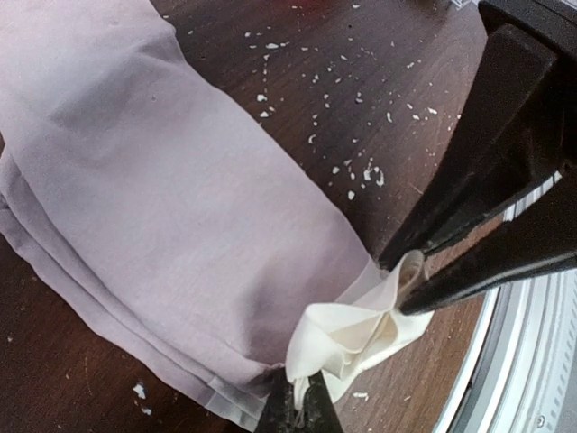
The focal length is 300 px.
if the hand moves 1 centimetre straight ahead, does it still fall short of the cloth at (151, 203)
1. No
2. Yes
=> 2. Yes
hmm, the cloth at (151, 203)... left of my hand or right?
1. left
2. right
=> 1. left
